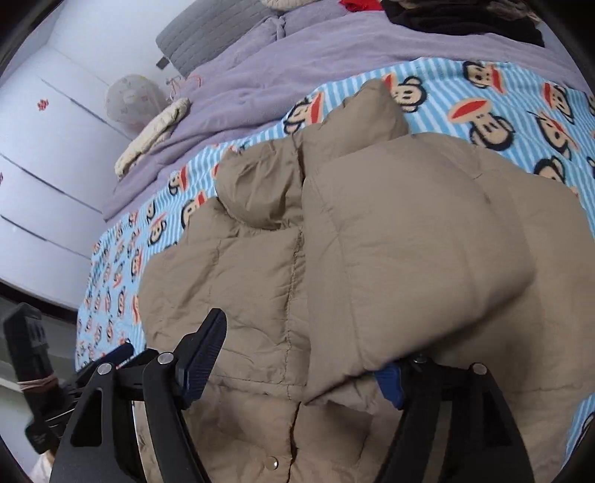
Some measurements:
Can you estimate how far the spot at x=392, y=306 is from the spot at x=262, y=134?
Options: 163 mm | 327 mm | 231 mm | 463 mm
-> 327 mm
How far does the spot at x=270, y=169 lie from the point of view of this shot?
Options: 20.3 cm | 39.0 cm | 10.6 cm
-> 20.3 cm
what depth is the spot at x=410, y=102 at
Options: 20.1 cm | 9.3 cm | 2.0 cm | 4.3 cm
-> 20.1 cm
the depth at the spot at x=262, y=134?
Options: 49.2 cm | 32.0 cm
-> 32.0 cm
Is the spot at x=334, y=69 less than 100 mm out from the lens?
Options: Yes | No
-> No
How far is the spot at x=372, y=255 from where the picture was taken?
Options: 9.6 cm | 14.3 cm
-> 9.6 cm
